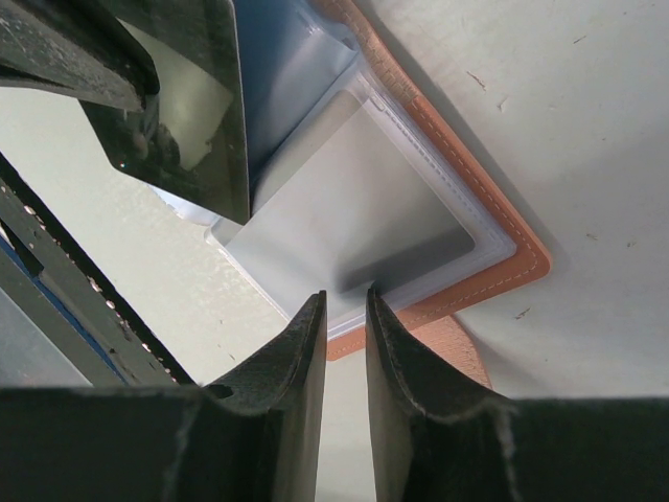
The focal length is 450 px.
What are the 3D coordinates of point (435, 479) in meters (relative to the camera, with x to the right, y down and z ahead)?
(0.012, 0.026, 0.052)

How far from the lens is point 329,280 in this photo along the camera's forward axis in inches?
6.02

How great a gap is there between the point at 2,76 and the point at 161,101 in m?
0.04

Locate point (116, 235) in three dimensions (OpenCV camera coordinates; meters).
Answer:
(-0.107, -0.007, 0.225)

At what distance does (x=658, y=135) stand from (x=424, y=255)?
0.06 metres

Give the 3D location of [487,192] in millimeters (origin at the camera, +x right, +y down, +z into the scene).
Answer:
(39, -15, 114)

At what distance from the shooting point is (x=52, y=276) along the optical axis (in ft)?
0.93

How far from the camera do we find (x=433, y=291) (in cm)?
13.5

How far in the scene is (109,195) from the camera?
208mm

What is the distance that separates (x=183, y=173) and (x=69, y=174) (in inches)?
4.35

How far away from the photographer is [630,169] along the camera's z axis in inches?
3.93

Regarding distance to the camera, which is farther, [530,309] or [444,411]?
[530,309]

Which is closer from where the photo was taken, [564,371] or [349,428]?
[564,371]

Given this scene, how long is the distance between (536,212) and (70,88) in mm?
123

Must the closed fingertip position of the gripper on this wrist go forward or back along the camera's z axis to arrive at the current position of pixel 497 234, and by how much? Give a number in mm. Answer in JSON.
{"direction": "back", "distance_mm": 36}

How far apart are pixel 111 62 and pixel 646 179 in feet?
0.41

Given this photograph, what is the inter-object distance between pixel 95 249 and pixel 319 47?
188mm

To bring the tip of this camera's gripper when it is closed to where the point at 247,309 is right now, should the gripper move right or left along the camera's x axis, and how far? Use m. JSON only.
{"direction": "left", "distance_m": 0.043}

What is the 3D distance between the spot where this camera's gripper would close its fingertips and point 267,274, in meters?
0.03

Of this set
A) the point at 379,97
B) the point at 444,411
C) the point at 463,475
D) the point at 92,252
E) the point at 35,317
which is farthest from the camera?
the point at 35,317

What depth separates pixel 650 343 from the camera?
0.394ft

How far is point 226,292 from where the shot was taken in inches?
8.09

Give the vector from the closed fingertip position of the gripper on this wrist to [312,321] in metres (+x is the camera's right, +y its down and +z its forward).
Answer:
(-0.009, 0.001, -0.036)

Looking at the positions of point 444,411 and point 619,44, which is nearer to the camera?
point 444,411

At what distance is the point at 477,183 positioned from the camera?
11.4 cm

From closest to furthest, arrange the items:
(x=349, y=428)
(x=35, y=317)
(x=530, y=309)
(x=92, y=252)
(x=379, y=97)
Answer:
(x=379, y=97), (x=530, y=309), (x=349, y=428), (x=92, y=252), (x=35, y=317)

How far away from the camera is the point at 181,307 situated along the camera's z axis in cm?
23.3
